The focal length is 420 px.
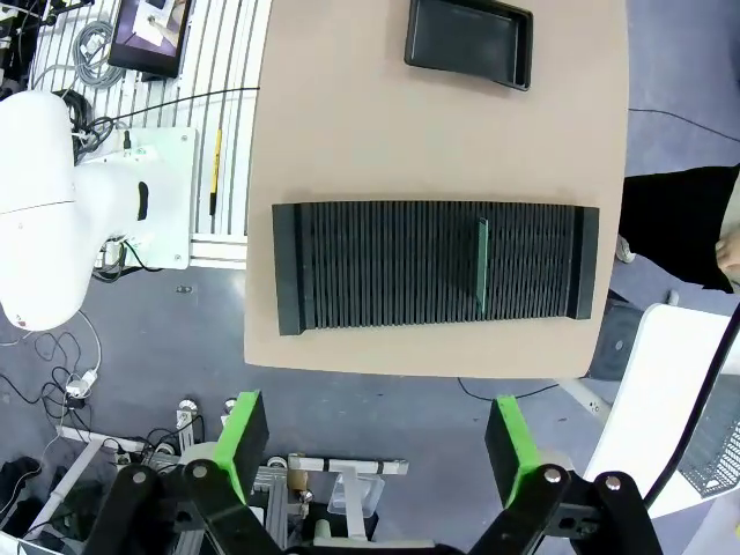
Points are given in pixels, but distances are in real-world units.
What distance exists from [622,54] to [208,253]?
825 millimetres

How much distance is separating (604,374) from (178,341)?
1.597 m

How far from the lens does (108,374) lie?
149.9 cm

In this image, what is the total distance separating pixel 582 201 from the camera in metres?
0.606

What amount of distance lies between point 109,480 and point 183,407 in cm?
72.8

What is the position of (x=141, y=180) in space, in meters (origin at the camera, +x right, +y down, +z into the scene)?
(-0.334, -0.157, 0.528)

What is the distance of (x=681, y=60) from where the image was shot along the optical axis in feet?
4.570

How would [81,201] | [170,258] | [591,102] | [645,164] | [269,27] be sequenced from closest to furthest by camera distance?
1. [81,201]
2. [269,27]
3. [591,102]
4. [170,258]
5. [645,164]

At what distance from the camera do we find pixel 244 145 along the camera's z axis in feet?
2.149

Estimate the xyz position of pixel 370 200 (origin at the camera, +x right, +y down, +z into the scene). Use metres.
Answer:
(0.001, -0.123, 0.572)

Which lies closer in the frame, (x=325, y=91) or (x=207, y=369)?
(x=325, y=91)

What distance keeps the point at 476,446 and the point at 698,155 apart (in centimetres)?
182.4

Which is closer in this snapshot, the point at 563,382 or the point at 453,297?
the point at 453,297

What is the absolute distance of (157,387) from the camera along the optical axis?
1.540 meters

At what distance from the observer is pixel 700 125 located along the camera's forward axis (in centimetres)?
146.3

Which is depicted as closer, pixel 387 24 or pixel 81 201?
pixel 81 201

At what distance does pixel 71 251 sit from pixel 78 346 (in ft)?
4.943

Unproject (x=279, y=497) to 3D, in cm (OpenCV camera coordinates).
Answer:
(-35.8, 82.6, 146.4)

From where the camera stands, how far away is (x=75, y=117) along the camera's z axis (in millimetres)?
579

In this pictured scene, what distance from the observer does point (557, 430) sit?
1.822m

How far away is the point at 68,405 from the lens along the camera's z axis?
1482mm

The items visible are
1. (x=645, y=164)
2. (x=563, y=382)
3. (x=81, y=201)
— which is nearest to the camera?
(x=81, y=201)

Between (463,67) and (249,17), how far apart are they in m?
0.389
